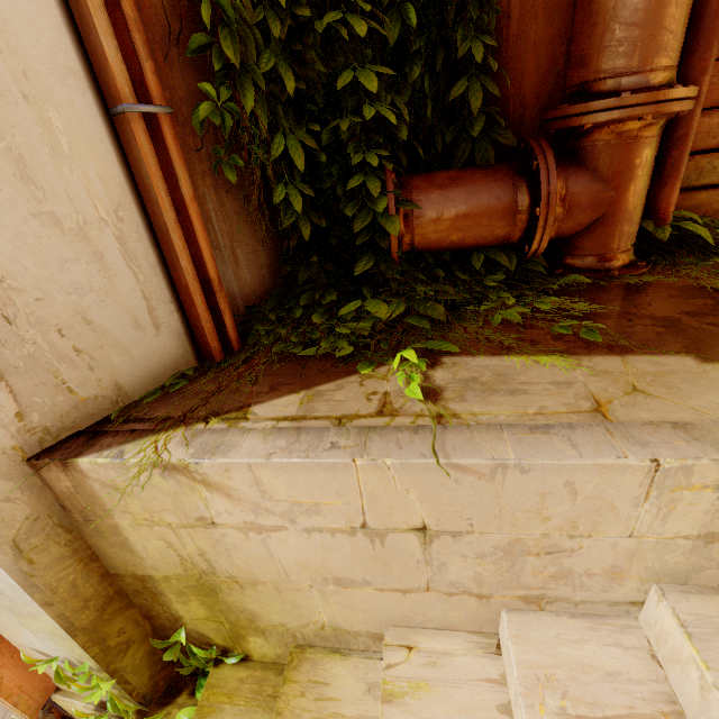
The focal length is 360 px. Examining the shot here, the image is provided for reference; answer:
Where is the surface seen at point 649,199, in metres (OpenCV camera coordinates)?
(1.89, -1.04, 2.35)

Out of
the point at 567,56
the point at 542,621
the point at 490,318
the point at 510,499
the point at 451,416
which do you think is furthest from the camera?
the point at 567,56

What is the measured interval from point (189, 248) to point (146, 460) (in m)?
0.99

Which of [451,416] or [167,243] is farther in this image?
[167,243]

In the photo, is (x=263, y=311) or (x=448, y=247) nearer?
(x=263, y=311)

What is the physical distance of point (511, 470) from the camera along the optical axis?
1.04 meters

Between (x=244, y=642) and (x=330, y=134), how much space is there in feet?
8.93

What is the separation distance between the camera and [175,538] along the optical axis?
4.71 ft

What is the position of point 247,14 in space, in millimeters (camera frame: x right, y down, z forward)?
(-513, -1585, 1649)

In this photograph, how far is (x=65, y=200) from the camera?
129 centimetres

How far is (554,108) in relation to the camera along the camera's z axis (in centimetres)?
217

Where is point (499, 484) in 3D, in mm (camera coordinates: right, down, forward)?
(420, 376, 1079)

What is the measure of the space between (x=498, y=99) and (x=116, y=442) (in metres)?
2.92

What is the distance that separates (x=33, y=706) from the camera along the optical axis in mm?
2133

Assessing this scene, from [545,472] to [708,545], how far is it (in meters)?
0.58

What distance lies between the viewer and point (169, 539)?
1.45 meters

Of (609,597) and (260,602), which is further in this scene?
(260,602)

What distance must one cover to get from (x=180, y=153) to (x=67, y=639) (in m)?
2.19

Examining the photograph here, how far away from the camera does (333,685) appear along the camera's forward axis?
1591 mm

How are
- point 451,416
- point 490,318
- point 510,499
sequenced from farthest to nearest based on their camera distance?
point 490,318
point 451,416
point 510,499

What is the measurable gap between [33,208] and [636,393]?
2.14m

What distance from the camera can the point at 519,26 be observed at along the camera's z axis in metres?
2.21

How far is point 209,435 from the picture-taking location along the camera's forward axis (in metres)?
1.30
